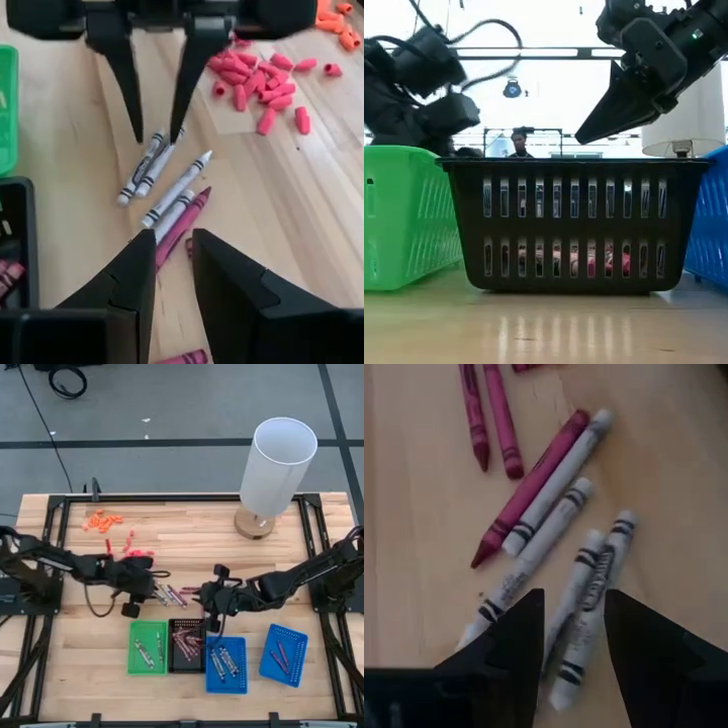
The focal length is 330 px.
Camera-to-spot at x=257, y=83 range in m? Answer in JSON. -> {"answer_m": 0.333}
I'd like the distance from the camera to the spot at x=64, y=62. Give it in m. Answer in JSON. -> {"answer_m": 0.309}
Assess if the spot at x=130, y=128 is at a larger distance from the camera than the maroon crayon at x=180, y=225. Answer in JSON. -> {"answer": true}
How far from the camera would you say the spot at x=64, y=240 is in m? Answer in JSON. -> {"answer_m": 0.213}
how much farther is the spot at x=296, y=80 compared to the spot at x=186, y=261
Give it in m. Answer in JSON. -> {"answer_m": 0.141}
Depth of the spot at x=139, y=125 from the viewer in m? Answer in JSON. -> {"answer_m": 0.236}
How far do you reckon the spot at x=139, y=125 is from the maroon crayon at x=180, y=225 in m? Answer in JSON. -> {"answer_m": 0.076}
